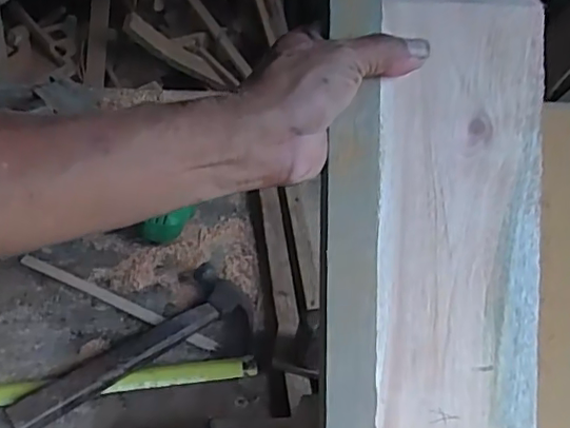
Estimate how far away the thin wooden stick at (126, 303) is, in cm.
64.9
